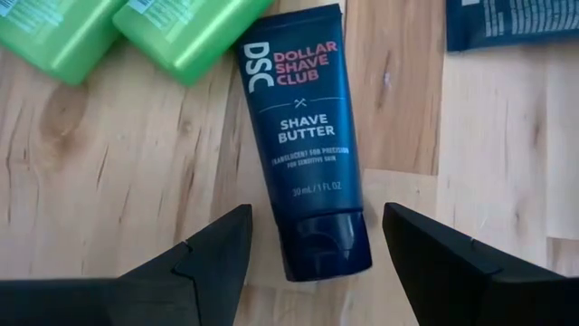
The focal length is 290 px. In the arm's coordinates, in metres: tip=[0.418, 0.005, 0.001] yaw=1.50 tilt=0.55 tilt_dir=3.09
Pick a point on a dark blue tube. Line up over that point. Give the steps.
Dark blue tube: pixel (290, 46)
Going straight down, the gripper lands at: (323, 212)
Gap right in the picture ≈ -0.012 m
Gap up in the picture ≈ 0.062 m
Picture right, in the arm's axes = (cos(yaw), sin(yaw)) = (cos(1.50), sin(1.50)) = (0.071, 0.997)
Picture up, in the arm's axes = (-sin(yaw), cos(yaw)) = (-0.997, 0.071)
Move = gap right · picture right + gap up · picture up = -0.012 · (0.071, 0.997) + 0.062 · (-0.997, 0.071) = (-0.063, -0.008) m
New position = tip + move = (0.418, 0.005) + (-0.063, -0.008) = (0.355, -0.003) m
Length of the move = √((-0.063)² + (-0.008)²) = 0.064 m
Already lined up (within 0.02 m)? 0.064 ≥ 0.02, so no
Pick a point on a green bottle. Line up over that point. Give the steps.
Green bottle: pixel (184, 31)
Going straight down, the gripper lands at: (323, 212)
Gap right in the picture ≈ -0.047 m
Gap up in the picture ≈ 0.060 m
Picture right, in the arm's axes = (cos(yaw), sin(yaw)) = (cos(1.50), sin(1.50)) = (0.071, 0.997)
Picture up, in the arm's axes = (-sin(yaw), cos(yaw)) = (-0.997, 0.071)
Move = gap right · picture right + gap up · picture up = -0.047 · (0.071, 0.997) + 0.060 · (-0.997, 0.071) = (-0.063, -0.043) m
New position = tip + move = (0.418, 0.005) + (-0.063, -0.043) = (0.355, -0.038) m
Length of the move = √((-0.063)² + (-0.043)²) = 0.076 m
Already lined up (within 0.02 m)? 0.076 ≥ 0.02, so no
